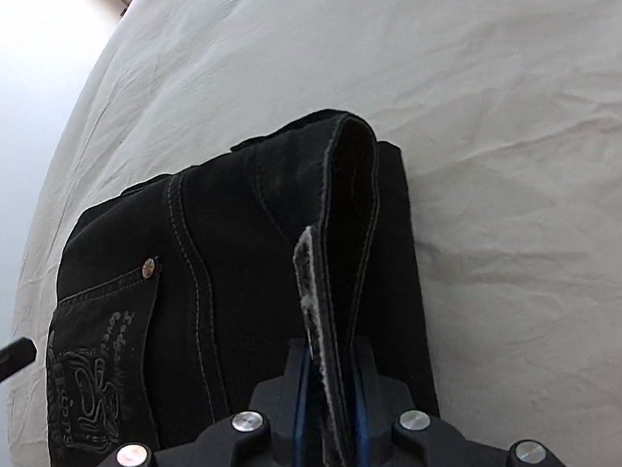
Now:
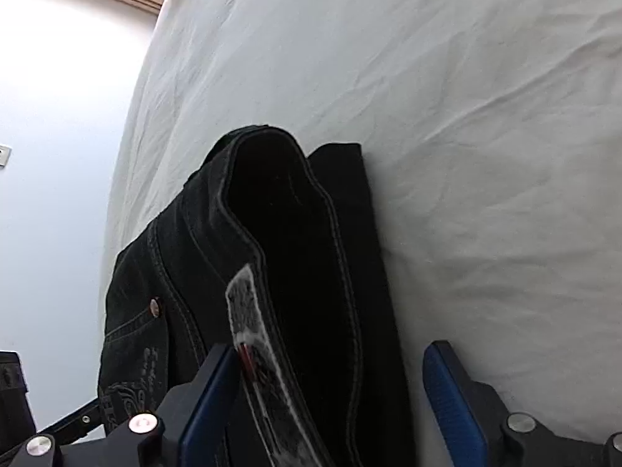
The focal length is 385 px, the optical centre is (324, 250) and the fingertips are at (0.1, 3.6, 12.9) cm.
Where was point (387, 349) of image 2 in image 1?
[418, 318]
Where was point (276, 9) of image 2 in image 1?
[298, 20]
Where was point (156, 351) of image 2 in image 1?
[130, 315]
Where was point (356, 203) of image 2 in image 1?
[402, 193]
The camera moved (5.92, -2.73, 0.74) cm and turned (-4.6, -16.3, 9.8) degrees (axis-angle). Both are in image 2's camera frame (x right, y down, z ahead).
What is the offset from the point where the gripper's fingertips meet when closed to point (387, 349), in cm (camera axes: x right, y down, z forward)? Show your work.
Same point in image 1: (418, 318)
Lens distortion: small
Without the rotation = (418, 318) rotated by (4.6, 16.3, -9.8) degrees = (554, 264)
Parallax in x = 554 - 387 = 167 px
Pixels from centre = 554 - 324 = 230 px
Depth = (focal length * move right - pixels from centre * move ahead) / parallax = (385 * 5.92 - 230 * 0.74) / 167 = (2279.2 - 170.2) / 167 = 2109 / 167 = 12.6 cm
Right of the camera = (x - centre x) * depth / focal length = (387 - 324) * 12.6 / 385 = 2.1 cm
Down from the camera = (y - centre y) * depth / focal length = (349 - 250) * 12.6 / 385 = 3.2 cm
From the fingertips = (right, down, depth) - fingertips = (2.1, 3.2, 12.6) - (0.1, 3.6, 12.9) = (2.0, -0.4, -0.3) cm
Between the fingers? maybe
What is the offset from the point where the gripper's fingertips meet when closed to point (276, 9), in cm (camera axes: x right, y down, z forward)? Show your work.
Same point in image 1: (298, 20)
Lens distortion: large, but it mostly cancels out here
Without the rotation = (298, 20) rotated by (4.6, 16.3, -9.8) degrees = (365, -27)
Parallax in x = 365 - 276 = 89 px
Pixels from centre = 365 - 324 = 41 px
Depth = (focal length * move right - pixels from centre * move ahead) / parallax = (385 * 5.92 - 41 * 0.74) / 89 = (2279.2 - 30.34) / 89 = 2248.86 / 89 = 25.3 cm
Right of the camera ≈ -3.7 cm
Down from the camera ≈ -18.5 cm
From the fingertips = (right, down, depth) - fingertips = (-3.7, -18.5, 25.3) - (0.1, 3.6, 12.9) = (-3.8, -22.1, 12.4) cm
Between the fingers? no
